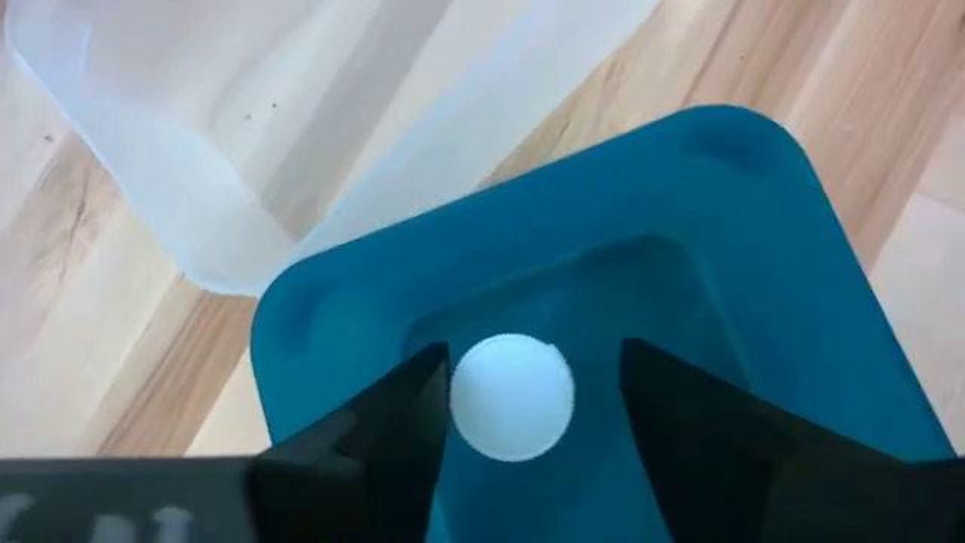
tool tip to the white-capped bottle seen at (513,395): 1.5 cm
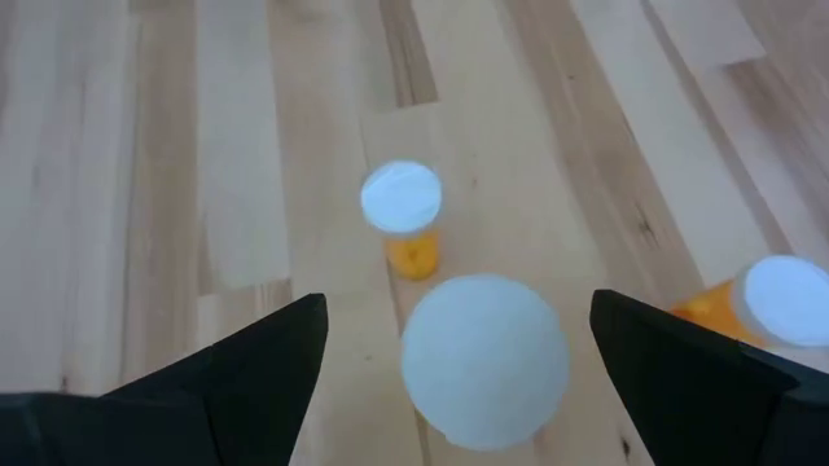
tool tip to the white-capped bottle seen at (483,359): 1.5 cm
